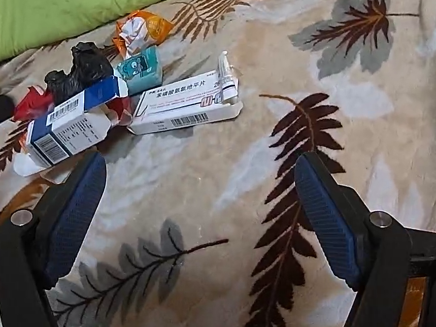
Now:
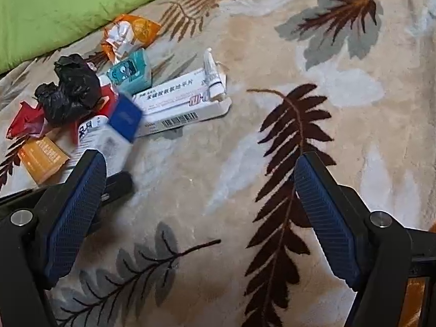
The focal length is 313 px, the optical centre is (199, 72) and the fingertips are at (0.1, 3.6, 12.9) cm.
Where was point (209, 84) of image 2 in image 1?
[222, 87]
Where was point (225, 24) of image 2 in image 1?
[240, 28]
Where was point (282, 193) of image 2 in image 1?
[291, 197]
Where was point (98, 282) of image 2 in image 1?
[98, 276]
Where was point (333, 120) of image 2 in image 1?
[343, 130]
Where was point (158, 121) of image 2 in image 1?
[167, 119]
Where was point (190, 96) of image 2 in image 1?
[202, 97]
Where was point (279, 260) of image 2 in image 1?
[286, 262]
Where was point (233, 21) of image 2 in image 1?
[248, 27]
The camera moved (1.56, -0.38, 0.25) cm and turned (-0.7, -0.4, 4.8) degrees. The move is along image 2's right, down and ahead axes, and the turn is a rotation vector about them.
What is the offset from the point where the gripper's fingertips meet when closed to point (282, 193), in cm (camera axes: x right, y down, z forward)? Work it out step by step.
Match in image 1: (291, 197)
Lens distortion: too large to triangulate
Depth ≈ 19.1 cm
Right of the camera ≈ 5.5 cm
Down from the camera ≈ 8.0 cm
From the fingertips = (right, down, depth) - fingertips = (5.5, 8.0, 19.1) - (0.1, 3.6, 12.9) = (5.4, 4.4, 6.2) cm
Between the fingers? no
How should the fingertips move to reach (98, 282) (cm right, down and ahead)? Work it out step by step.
Match in image 1: (98, 276)
Lens distortion: too large to triangulate
Depth ≈ 19.1 cm
Right of the camera ≈ -7.8 cm
Down from the camera ≈ 16.1 cm
From the fingertips = (right, down, depth) - fingertips = (-7.8, 16.1, 19.1) - (0.1, 3.6, 12.9) = (-7.9, 12.5, 6.2) cm
Between the fingers? no
